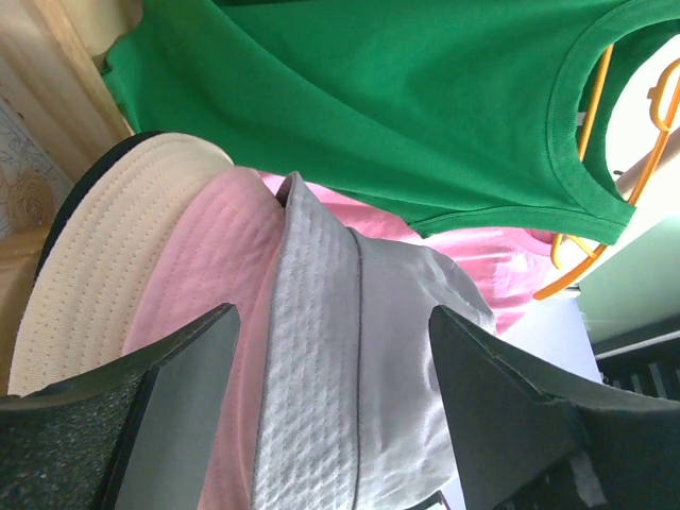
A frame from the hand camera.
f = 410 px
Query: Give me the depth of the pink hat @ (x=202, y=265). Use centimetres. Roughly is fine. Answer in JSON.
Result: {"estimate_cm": 18}
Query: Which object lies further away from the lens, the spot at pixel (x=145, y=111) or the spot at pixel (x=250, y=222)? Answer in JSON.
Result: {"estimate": "spot at pixel (x=145, y=111)"}
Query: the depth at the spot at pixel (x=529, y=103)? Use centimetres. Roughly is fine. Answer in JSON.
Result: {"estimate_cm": 33}
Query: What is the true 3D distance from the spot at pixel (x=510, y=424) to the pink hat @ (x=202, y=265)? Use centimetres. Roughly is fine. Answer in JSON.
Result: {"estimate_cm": 14}
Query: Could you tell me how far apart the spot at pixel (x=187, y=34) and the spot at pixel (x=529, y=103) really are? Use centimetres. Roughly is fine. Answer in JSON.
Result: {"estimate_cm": 28}
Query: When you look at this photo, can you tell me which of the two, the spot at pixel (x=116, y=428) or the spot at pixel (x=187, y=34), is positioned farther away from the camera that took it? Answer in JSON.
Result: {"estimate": "spot at pixel (x=187, y=34)"}
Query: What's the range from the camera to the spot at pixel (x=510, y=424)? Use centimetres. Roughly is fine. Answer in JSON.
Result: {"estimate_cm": 8}
